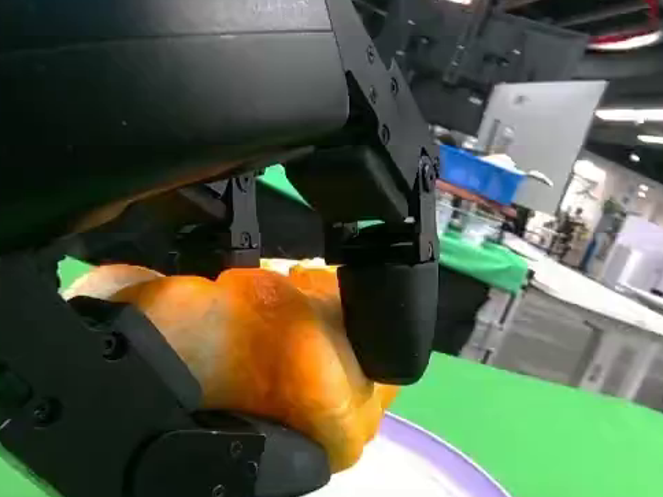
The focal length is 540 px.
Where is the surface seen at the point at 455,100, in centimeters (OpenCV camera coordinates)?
(56.6, -67.5, 247.0)

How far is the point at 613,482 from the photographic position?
42.2 centimetres

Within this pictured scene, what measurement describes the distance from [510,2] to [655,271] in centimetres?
331.0

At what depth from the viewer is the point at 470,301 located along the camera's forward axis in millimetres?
1082

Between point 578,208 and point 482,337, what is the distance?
16.781ft

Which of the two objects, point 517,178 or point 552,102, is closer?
point 517,178

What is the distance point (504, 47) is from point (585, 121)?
115.6 centimetres

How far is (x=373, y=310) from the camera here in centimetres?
12.4

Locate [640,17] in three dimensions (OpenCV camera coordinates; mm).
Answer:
(3000, -2261, 5167)

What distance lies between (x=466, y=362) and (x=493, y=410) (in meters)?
0.121

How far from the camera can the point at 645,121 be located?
5586 mm

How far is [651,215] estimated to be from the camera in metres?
5.697

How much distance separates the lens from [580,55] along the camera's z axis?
7.273 feet

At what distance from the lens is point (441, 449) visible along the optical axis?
34.0cm

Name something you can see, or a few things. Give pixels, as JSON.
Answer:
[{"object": "bread", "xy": [244, 351]}]

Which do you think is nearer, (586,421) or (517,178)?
(586,421)

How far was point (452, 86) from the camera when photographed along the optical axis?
97.02 inches

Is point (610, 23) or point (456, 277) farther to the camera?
point (610, 23)
